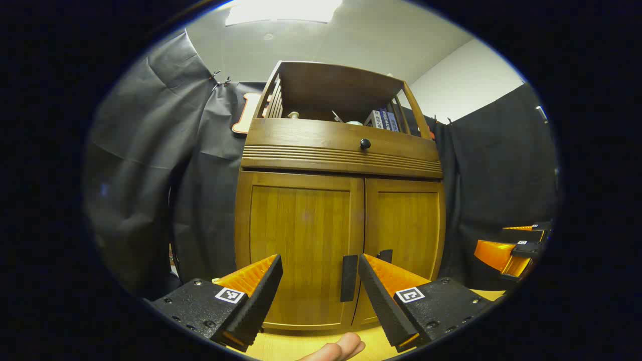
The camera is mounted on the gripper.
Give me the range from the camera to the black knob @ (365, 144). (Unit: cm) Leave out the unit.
34.2
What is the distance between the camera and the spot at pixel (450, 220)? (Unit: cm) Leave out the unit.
69.2
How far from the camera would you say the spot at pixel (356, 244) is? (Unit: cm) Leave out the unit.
31.4
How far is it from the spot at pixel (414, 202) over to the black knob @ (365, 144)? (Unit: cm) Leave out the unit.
20.7
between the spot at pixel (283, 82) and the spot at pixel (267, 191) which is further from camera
spot at pixel (283, 82)
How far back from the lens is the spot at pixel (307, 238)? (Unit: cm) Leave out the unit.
30.5
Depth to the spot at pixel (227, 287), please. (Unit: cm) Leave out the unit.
7.0
